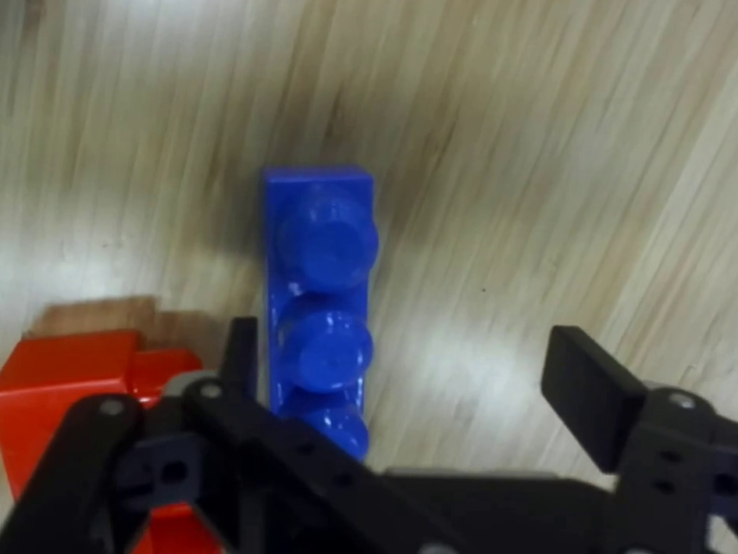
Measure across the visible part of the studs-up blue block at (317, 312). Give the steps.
Physical size: about 2.8 cm
Edges: (268, 314), (366, 312)
Size in the image = sqrt((366 - 268)^2 + (314 - 312)^2) = 98 px
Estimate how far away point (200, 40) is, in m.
0.16
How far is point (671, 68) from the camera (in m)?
0.18
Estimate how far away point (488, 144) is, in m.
0.18
